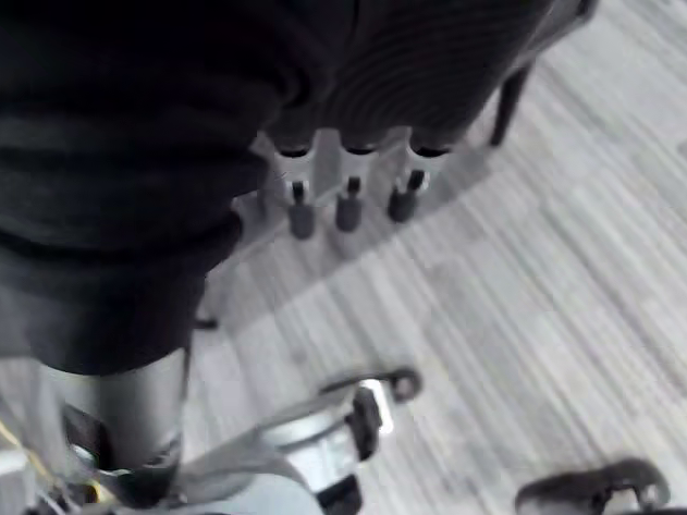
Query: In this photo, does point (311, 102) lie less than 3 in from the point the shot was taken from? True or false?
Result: true
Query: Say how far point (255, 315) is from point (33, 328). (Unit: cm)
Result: ~66.6 cm
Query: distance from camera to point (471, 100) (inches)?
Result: ~3.7 in
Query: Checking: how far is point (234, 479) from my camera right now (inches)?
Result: ~7.1 in
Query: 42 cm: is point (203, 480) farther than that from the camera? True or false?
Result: false
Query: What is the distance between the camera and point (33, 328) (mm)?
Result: ~61 mm
